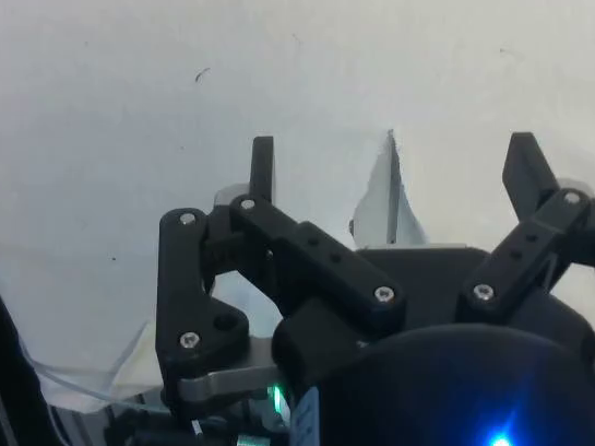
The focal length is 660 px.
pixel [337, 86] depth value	51 cm
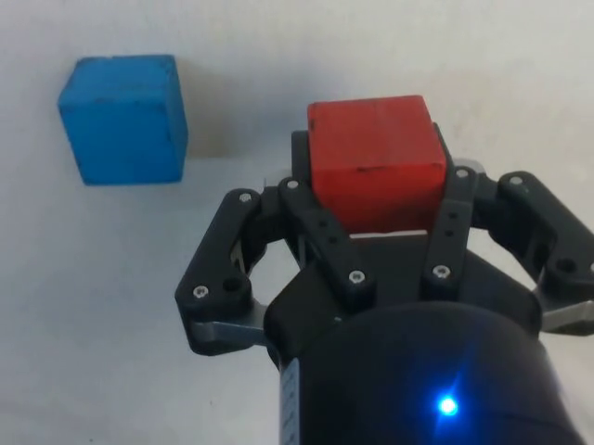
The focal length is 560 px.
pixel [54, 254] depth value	39 cm
